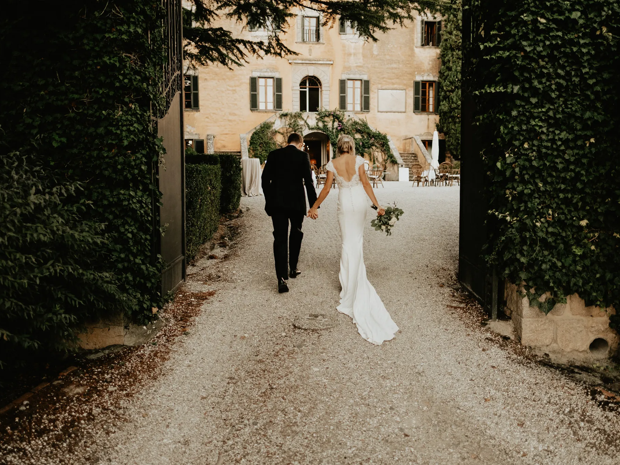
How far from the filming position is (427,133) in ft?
80.5

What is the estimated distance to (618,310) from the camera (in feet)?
14.1

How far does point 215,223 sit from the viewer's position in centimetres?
886

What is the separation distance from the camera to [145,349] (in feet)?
14.0

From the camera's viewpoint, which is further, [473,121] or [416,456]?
[473,121]

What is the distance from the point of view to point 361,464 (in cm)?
278

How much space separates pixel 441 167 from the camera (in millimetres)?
22355

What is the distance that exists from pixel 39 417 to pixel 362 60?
22.9 meters

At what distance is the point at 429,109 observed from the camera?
80.8 feet

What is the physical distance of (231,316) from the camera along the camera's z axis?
16.3 feet

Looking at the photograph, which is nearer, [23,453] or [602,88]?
[23,453]

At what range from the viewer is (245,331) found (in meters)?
4.61

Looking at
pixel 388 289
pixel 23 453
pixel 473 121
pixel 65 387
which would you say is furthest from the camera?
pixel 388 289

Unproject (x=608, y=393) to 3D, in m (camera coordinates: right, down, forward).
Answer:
(2.19, 1.18, 3.77)

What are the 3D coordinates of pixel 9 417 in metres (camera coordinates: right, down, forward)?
(-1.88, 1.15, 3.19)

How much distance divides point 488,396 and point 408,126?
22052 millimetres

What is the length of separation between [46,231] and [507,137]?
11.4 ft

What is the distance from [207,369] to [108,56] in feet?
8.28

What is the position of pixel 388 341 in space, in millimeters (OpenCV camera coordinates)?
(676, 942, 4419)

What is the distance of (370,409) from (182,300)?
272cm

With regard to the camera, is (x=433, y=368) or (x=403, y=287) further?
(x=403, y=287)

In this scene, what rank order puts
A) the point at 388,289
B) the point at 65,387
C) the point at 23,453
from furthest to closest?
the point at 388,289, the point at 65,387, the point at 23,453

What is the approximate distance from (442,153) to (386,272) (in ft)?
63.6
